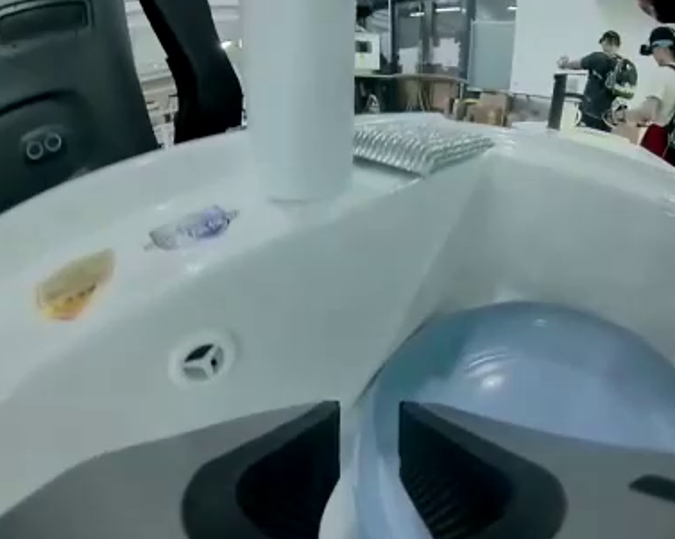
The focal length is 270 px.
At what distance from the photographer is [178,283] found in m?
0.09

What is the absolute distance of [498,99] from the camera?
3092 mm

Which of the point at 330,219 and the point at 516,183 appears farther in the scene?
the point at 516,183

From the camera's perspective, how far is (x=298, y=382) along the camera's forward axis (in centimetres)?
13.2

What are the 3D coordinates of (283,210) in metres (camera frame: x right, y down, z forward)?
(-0.025, -0.027, 0.123)

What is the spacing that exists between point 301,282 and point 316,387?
2.50 inches

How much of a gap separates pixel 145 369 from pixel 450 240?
8.42 inches

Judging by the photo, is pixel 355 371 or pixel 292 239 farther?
pixel 355 371

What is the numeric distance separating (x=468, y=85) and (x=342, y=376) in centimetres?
520.2

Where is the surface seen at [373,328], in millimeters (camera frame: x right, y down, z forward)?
(22, 37, 164)

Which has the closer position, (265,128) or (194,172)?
(265,128)

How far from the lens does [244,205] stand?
0.13 m

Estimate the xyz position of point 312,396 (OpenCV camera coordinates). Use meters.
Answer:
(-0.015, 0.071, 0.142)

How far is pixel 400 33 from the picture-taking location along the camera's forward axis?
13.212ft

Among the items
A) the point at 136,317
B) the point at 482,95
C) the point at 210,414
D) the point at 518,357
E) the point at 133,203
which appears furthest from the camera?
the point at 482,95

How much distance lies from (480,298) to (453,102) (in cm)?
455.9

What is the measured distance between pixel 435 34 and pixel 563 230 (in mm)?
5590

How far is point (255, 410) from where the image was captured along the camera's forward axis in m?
0.12

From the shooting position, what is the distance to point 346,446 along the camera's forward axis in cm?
15.9

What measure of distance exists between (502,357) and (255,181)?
0.23m

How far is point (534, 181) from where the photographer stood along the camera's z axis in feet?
0.65

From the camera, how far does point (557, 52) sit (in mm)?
2329

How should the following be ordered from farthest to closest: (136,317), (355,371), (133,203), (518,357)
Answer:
(518,357) → (355,371) → (133,203) → (136,317)
